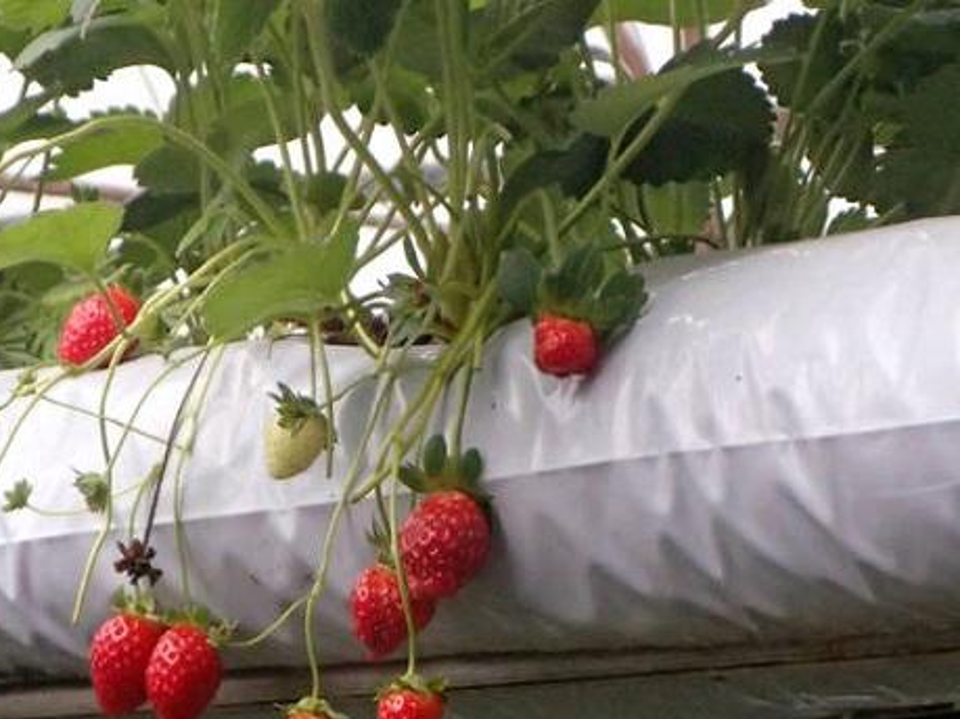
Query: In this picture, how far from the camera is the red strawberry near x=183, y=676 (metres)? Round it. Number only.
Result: 1.4
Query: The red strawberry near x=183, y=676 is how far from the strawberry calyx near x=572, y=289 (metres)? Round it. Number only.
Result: 0.2
